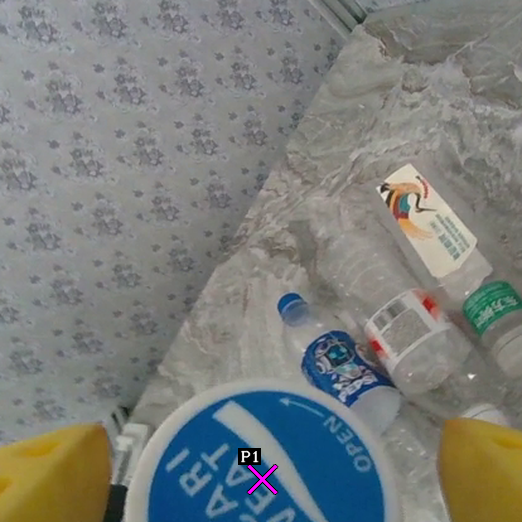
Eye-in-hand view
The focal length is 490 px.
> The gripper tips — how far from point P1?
0.9 cm.
